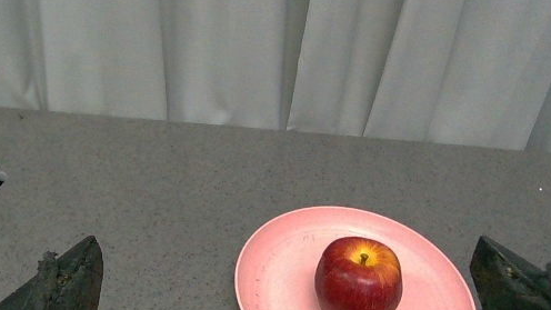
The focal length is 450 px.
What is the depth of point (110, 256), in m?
0.480
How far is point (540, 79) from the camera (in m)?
0.659
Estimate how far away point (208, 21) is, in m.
0.654
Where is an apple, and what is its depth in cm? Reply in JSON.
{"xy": [357, 279], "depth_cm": 37.3}
